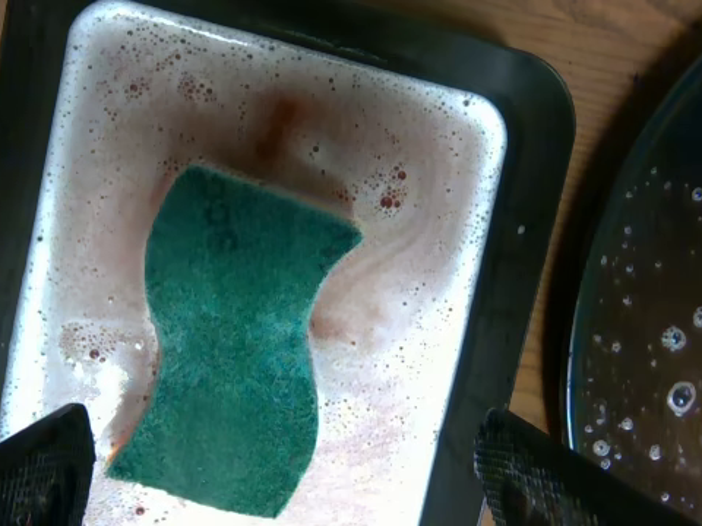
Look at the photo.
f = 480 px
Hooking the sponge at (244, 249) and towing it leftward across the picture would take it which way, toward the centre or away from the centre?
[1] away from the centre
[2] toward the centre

[1] away from the centre

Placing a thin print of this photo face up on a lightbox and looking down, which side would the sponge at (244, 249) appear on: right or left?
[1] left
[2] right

[1] left

